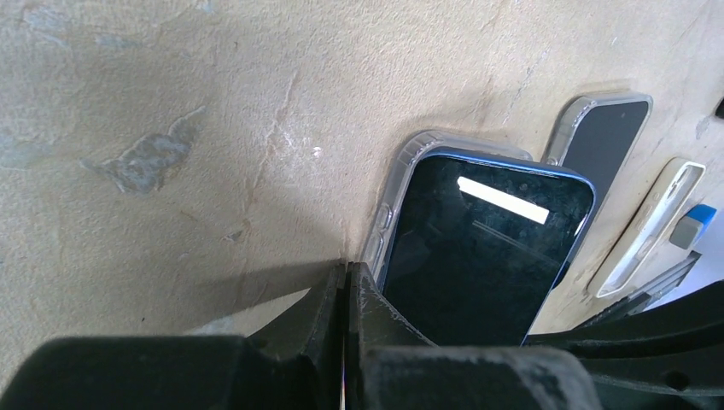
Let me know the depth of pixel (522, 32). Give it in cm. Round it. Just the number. 14
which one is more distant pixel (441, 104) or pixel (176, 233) pixel (441, 104)
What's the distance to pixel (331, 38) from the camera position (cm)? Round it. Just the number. 10
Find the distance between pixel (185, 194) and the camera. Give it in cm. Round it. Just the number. 10
